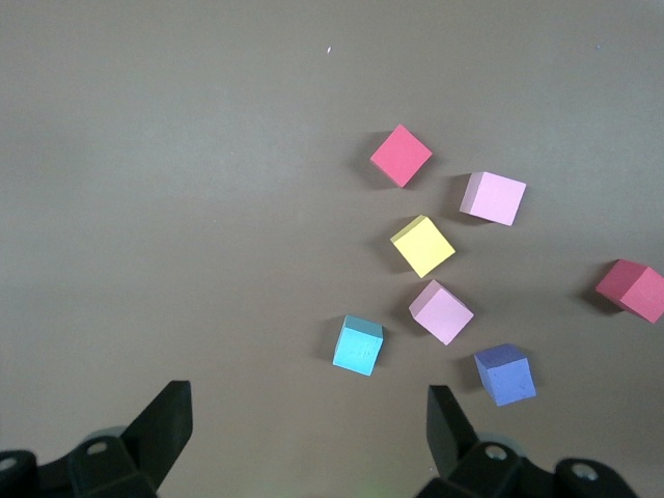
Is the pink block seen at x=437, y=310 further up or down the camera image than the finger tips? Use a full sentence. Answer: In the camera image, the pink block seen at x=437, y=310 appears further up.
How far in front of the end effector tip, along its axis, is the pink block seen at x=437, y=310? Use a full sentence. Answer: The fingertips would draw level with the pink block seen at x=437, y=310 after a forward move of 40.5 centimetres.
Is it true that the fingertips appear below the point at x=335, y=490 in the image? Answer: No.
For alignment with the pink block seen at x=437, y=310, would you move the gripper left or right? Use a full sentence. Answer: The pink block seen at x=437, y=310 lies to the gripper's right.
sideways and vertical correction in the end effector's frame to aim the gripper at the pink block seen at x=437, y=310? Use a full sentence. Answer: Aligning the claw with the pink block seen at x=437, y=310 in the gripper's frame takes 15.5 centimetres right and 5.5 centimetres down.
